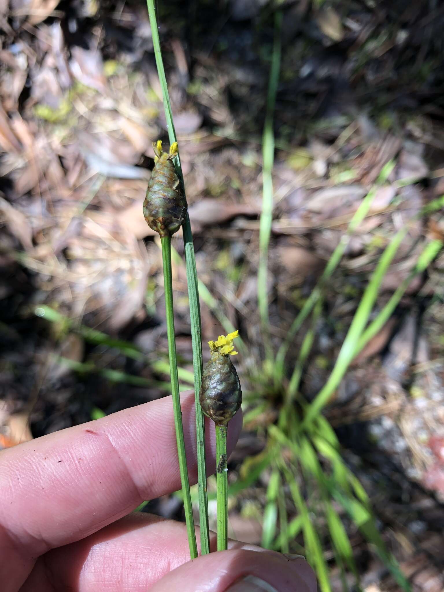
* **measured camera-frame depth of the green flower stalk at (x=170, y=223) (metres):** 0.12
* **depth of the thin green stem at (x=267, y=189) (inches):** 9
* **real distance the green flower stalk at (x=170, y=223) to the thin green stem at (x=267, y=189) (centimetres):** 13
